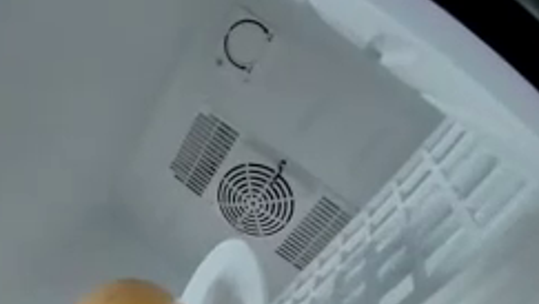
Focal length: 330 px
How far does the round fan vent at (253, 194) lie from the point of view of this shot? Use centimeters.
That's 32.6 centimeters.

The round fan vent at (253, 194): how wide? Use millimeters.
Approximately 77 millimeters.

